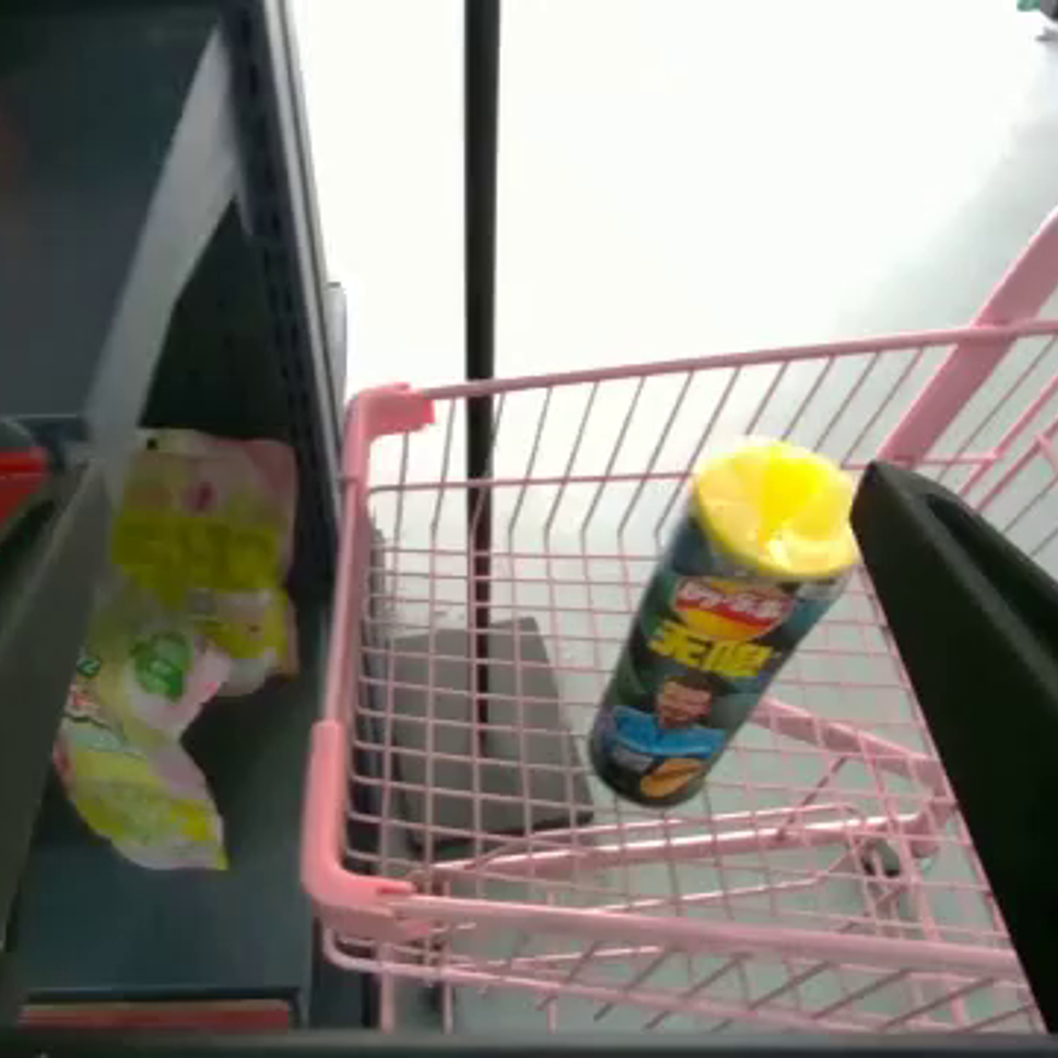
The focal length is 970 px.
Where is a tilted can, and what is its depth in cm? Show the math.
Pixel: (715, 636)
Edges: (645, 594), (791, 656)
Span in pixels = sqrt((791 - 645)**2 + (656 - 594)**2) = 159 px
True span ~ 6.7 cm
Depth = focal length * true span / span in pixels = 970 * 6.7 / 159 = 40.9 cm
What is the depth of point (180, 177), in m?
0.33
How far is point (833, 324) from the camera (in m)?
1.82
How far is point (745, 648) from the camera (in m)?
0.41
